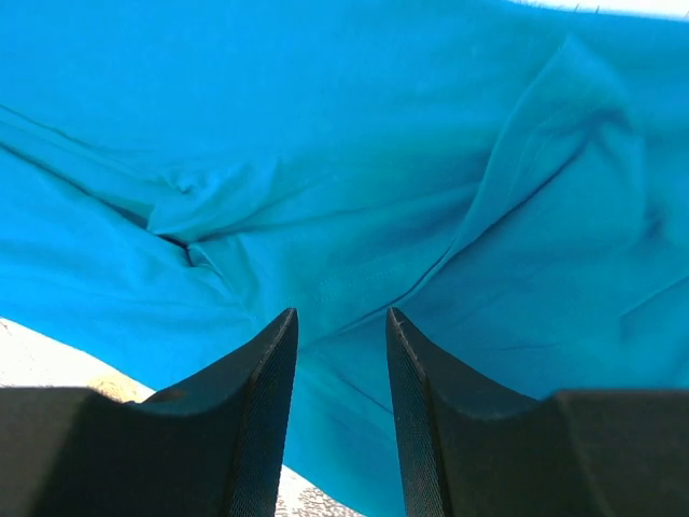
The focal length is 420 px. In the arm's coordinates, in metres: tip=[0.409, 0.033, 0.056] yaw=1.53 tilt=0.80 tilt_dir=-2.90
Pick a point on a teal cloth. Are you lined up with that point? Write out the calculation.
Teal cloth: at (467, 164)
Where the gripper would land if it went straight down: (367, 297)
Error right in the picture ≈ 0.042 m
Error up in the picture ≈ 0.056 m
Picture right, in the arm's axes = (cos(yaw), sin(yaw)) = (cos(1.53), sin(1.53)) = (0.041, 0.999)
Picture up, in the arm's axes = (-sin(yaw), cos(yaw)) = (-0.999, 0.041)
Move = error right × picture right + error up × picture up = 0.042 × (0.041, 0.999) + 0.056 × (-0.999, 0.041) = (-0.054, 0.044) m
New position = tip + move = (0.409, 0.033) + (-0.054, 0.044) = (0.355, 0.077) m
Distance to move = √((-0.054)² + 0.044²) = 0.070 m
Lined up (within 0.02 m)? 0.070 ≥ 0.02, so no
